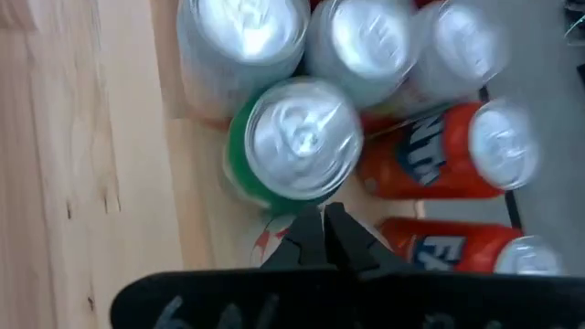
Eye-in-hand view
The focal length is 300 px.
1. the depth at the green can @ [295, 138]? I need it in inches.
5.2 in
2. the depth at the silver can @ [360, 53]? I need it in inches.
6.0 in
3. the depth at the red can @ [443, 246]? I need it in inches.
7.7 in
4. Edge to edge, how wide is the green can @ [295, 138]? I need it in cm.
6.9 cm
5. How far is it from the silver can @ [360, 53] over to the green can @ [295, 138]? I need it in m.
0.060 m
